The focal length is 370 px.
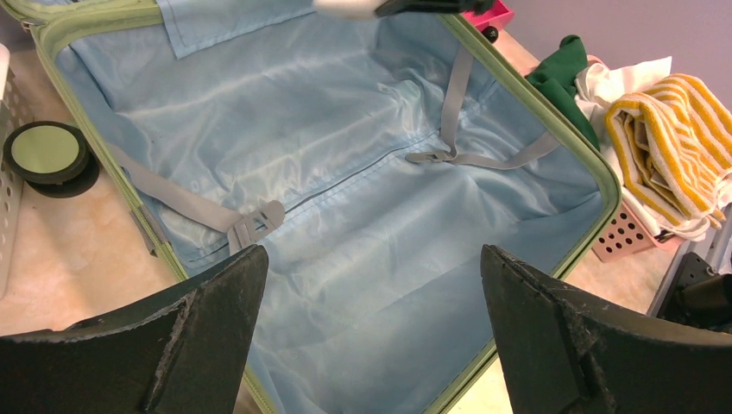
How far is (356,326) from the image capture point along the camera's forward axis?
0.362 meters

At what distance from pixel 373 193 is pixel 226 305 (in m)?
0.333

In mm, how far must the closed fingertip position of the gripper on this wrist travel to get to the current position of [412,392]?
189

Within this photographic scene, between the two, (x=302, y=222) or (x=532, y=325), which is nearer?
(x=532, y=325)

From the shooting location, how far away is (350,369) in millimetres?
344

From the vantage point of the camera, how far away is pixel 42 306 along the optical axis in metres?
0.295

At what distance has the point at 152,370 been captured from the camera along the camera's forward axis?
7.4cm

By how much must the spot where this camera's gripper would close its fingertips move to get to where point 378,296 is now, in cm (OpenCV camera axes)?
(0.6, 7.2, 23.1)

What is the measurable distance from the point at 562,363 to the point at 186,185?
1.173ft

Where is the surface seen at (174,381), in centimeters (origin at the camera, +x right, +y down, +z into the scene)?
(-4.4, 3.9, 8.2)

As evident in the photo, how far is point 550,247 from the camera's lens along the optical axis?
38.6 cm

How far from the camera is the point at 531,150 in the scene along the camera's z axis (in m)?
0.457

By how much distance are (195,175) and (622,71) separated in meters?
0.591

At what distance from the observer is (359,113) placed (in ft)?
1.559

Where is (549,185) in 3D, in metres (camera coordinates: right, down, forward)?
(0.219, -0.026, 0.458)

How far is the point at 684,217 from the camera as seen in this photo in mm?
425

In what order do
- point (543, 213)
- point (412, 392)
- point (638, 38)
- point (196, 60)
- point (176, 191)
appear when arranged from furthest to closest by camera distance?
1. point (638, 38)
2. point (543, 213)
3. point (196, 60)
4. point (176, 191)
5. point (412, 392)

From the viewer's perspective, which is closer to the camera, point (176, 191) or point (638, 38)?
point (176, 191)

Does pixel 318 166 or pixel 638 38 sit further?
pixel 638 38

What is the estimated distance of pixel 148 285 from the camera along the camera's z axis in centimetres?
32.5

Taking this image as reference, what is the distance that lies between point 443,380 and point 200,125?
35.6cm

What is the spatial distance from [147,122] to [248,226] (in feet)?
0.546

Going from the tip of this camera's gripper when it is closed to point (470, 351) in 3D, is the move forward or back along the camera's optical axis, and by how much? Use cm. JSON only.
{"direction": "forward", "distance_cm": 14.6}

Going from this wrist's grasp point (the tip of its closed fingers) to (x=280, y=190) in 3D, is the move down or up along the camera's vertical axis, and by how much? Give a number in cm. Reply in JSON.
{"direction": "up", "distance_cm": 3.7}

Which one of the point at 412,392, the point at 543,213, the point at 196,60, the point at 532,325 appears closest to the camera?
the point at 532,325

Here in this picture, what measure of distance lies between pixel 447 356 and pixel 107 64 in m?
0.406

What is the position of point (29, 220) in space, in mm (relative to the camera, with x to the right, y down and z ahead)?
(-300, 12, 322)
